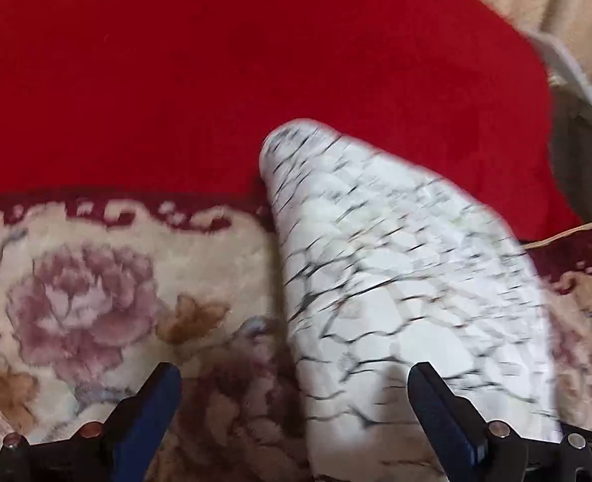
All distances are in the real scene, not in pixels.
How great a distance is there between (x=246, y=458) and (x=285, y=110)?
417mm

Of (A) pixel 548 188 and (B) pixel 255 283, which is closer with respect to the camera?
(B) pixel 255 283

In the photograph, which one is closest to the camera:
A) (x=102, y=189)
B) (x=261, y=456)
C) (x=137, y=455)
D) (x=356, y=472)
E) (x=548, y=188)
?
(x=137, y=455)

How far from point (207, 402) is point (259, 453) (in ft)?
0.16

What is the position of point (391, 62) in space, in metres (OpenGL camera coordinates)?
(0.157, 0.302, -0.440)

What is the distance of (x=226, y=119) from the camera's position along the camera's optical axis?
40.7cm

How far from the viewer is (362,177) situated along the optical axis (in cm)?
24.4

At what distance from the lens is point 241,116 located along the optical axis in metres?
0.41

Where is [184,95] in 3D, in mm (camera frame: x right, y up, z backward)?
(-158, 215, -394)

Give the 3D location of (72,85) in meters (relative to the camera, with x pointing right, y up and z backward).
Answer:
(-0.354, 0.267, -0.358)

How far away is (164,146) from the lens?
39.0 cm

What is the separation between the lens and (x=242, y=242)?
11.95 inches

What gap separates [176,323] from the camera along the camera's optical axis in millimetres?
221

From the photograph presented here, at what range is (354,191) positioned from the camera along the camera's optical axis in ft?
0.75

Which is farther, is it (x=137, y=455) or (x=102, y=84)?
(x=102, y=84)

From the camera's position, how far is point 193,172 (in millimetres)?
398

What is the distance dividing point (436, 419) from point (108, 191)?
1.371 feet

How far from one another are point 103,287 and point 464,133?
570 millimetres

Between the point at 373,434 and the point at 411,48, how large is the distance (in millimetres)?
565

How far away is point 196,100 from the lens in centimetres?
39.8

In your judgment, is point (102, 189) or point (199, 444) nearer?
point (199, 444)

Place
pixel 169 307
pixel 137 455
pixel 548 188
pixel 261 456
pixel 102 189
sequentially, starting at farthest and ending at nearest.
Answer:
pixel 548 188
pixel 102 189
pixel 169 307
pixel 261 456
pixel 137 455

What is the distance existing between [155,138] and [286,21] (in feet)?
0.91
